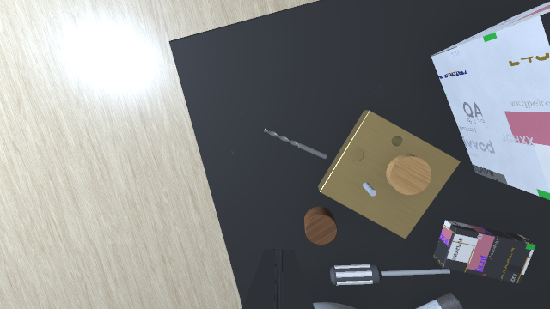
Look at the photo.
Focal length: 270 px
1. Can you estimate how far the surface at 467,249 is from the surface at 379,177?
4.5 inches
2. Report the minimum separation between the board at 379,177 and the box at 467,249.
1.3 inches
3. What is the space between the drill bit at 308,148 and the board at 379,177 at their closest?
0.3 inches
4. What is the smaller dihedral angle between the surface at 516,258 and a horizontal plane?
0 deg
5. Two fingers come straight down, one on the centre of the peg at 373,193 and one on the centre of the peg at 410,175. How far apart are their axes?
1.5 inches
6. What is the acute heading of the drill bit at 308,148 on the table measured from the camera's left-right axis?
23 deg
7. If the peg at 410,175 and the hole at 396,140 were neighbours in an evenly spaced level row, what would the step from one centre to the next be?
1.3 inches
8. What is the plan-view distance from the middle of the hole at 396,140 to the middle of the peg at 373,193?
2.0 inches
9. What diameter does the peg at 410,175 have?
1.4 inches
